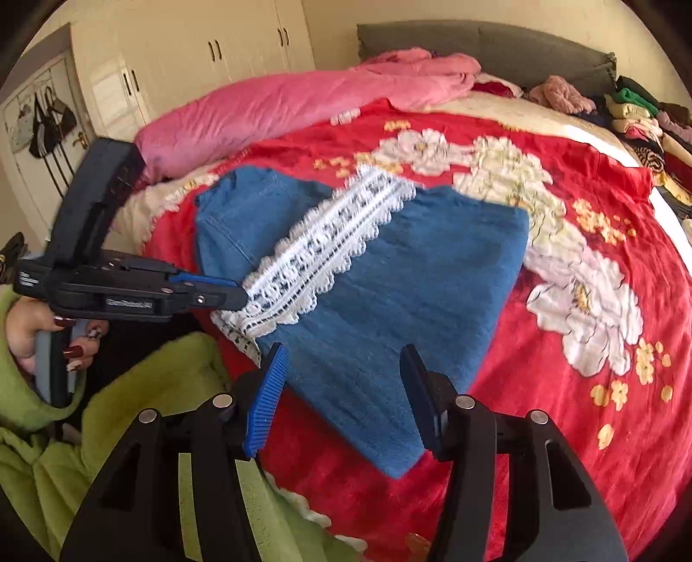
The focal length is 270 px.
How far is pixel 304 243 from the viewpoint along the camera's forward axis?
21.1 cm

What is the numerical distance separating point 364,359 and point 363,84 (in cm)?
78.4

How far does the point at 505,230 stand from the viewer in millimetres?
185

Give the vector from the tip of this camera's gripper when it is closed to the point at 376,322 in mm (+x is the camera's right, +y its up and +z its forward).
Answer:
(21, 12, 42)

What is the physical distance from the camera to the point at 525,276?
177 millimetres

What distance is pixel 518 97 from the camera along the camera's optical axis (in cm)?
106.5

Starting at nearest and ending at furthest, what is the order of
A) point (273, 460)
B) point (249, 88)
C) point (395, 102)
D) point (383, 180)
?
point (273, 460) → point (383, 180) → point (249, 88) → point (395, 102)

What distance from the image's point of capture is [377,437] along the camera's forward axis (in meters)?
0.121

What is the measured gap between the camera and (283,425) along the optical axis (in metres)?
0.161

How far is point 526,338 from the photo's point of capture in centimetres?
14.8

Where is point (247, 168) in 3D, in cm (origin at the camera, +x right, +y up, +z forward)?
(-11.8, 14.4, 29.2)

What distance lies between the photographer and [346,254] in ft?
0.670

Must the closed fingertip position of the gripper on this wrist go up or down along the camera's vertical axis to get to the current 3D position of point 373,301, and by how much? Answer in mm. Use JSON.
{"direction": "up", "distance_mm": 25}

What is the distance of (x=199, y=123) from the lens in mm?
492

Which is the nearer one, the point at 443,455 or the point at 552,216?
the point at 443,455

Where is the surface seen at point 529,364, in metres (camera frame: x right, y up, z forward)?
(0.119, -0.051, 0.134)

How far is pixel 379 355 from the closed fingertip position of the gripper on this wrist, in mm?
36

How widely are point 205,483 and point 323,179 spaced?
0.363m

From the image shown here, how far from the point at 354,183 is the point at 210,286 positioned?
16.0cm

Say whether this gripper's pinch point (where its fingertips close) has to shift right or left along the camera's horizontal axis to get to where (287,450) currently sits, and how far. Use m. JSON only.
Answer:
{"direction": "left", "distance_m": 0.039}

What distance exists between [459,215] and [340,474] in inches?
8.59

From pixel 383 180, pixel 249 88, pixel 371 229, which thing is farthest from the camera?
pixel 249 88

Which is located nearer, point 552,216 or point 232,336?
point 232,336

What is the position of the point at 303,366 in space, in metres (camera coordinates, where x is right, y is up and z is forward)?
(-0.024, -0.050, 0.156)

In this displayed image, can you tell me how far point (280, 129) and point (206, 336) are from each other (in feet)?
1.903

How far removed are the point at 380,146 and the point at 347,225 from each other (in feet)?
0.830

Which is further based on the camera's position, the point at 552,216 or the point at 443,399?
the point at 552,216
